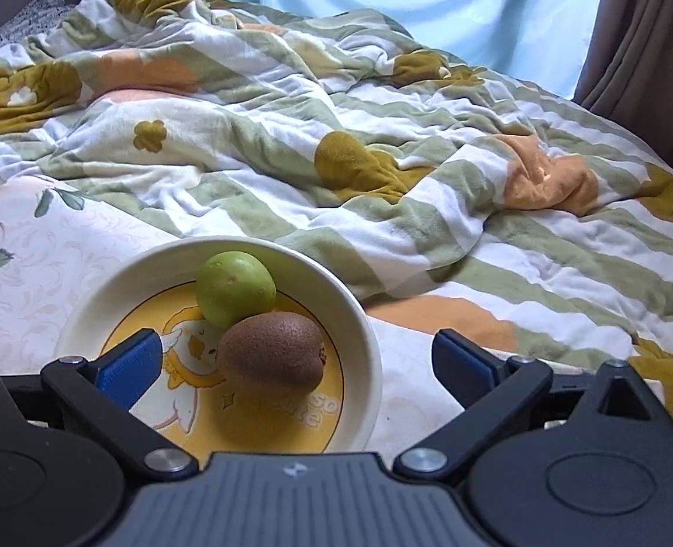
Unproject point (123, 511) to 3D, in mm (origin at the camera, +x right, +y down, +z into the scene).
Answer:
(-27, 32, 46)

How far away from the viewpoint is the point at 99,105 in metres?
0.707

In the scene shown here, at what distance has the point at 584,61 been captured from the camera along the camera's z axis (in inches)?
41.98

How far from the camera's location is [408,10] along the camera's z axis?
45.60 inches

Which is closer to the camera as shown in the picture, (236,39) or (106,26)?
(236,39)

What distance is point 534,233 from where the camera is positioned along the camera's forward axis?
2.138 feet

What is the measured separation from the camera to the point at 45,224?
1.072ft

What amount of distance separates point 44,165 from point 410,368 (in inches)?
27.84

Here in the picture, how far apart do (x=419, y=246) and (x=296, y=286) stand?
0.267 meters

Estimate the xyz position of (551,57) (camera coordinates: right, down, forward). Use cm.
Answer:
(68.1, -63.7, 110.2)

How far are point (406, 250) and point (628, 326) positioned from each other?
0.341 meters

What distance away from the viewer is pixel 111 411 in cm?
6.8

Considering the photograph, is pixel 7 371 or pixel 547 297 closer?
pixel 7 371

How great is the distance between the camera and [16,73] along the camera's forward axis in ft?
2.384

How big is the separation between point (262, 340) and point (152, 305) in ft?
0.322

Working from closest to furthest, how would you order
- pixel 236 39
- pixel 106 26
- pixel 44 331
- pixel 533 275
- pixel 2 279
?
pixel 44 331 → pixel 2 279 → pixel 533 275 → pixel 236 39 → pixel 106 26

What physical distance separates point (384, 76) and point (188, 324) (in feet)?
2.686

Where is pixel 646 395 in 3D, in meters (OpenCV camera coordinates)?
(0.065, 0.027, 0.071)

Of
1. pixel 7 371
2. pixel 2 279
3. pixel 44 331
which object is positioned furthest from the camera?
pixel 2 279

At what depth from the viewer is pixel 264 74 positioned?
2.601 ft

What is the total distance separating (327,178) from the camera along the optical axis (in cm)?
64.4

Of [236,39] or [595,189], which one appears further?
[236,39]

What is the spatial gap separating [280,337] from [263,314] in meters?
0.021
